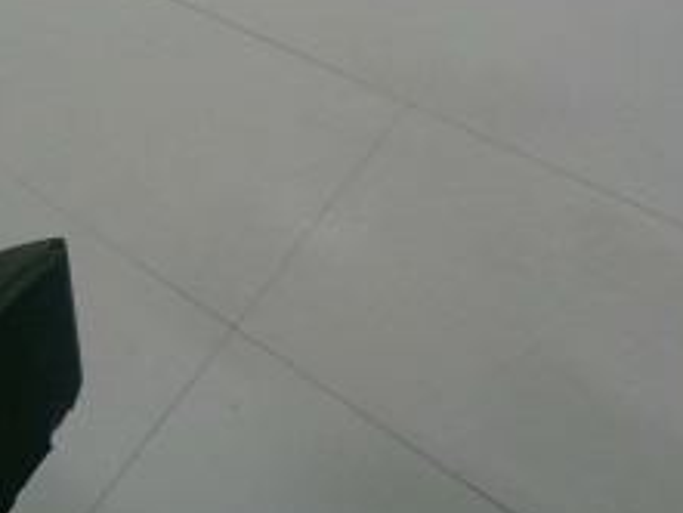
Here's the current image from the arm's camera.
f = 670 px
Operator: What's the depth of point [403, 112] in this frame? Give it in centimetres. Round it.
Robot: Maybe 22 centimetres.
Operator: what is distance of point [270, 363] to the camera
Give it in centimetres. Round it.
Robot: Close to 19 centimetres.
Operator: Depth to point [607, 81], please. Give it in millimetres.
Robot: Point [607, 81] sits about 216 millimetres away.
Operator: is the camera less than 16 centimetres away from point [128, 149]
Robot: no
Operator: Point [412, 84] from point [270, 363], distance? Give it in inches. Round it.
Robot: Roughly 4 inches in a straight line.
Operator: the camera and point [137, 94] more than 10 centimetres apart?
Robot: yes
